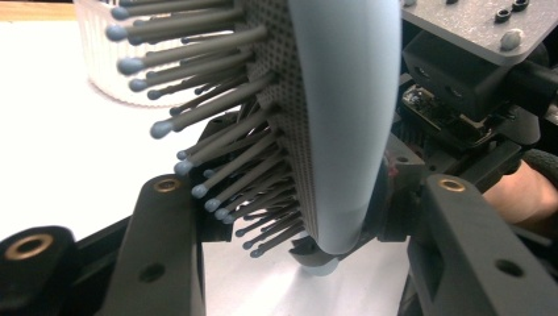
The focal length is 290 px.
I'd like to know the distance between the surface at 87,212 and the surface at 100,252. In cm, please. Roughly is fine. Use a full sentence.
The vector from the surface at 87,212 to the surface at 100,252 has a length of 15cm.
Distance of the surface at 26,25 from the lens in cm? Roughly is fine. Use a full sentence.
In this image, the depth of the surface at 26,25 is roughly 33cm.
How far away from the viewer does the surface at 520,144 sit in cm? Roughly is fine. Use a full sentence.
From the lens, the surface at 520,144 is about 13cm away.
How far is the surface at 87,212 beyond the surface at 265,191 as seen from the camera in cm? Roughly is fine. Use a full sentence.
Along the optical axis, the surface at 87,212 is offset behind the surface at 265,191 by 11cm.
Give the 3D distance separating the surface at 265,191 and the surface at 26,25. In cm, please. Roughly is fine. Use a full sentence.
Measured in 3D, the distance from the surface at 265,191 to the surface at 26,25 is 41cm.
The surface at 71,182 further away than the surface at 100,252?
yep
